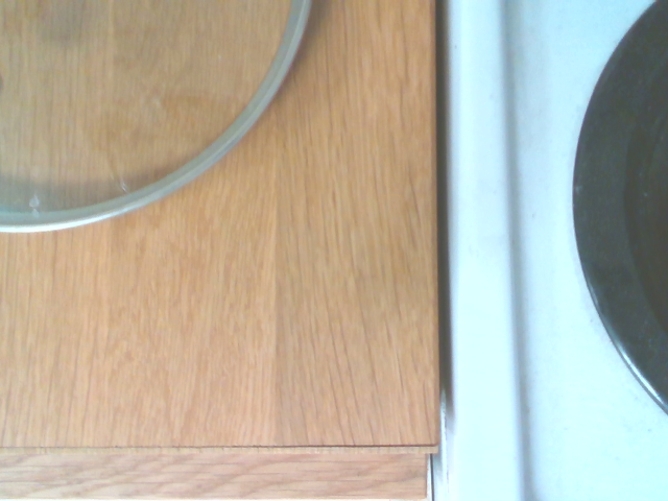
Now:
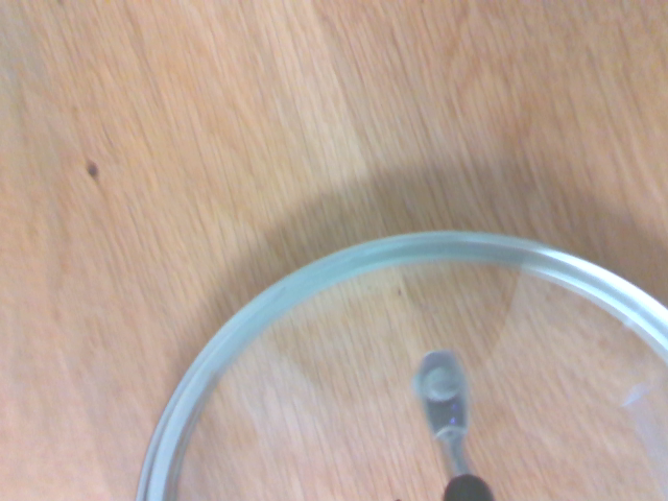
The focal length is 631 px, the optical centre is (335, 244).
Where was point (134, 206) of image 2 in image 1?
out of view
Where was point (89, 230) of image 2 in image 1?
out of view
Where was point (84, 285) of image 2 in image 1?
out of view
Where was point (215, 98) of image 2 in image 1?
out of view
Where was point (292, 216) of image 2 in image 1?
out of view
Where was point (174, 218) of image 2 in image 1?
out of view
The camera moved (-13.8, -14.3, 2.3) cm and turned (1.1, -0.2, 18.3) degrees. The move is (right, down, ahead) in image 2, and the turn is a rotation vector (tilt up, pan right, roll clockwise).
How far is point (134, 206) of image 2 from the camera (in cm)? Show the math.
Same point in image 1: out of view, so can't triangulate
Depth ≈ 17.2 cm
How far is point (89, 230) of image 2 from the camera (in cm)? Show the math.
Same point in image 1: out of view, so can't triangulate
Depth ≈ 17.3 cm
